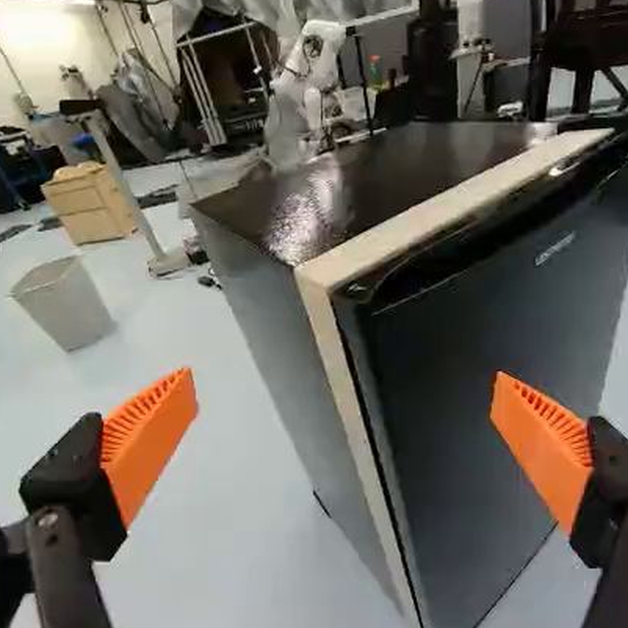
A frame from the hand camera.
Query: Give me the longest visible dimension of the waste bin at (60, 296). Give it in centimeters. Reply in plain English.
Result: The estimated length of the waste bin at (60, 296) is 42.3 centimeters.
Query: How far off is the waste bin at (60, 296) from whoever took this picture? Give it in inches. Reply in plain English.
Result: The camera sees the waste bin at (60, 296) at a depth of 65.2 inches.
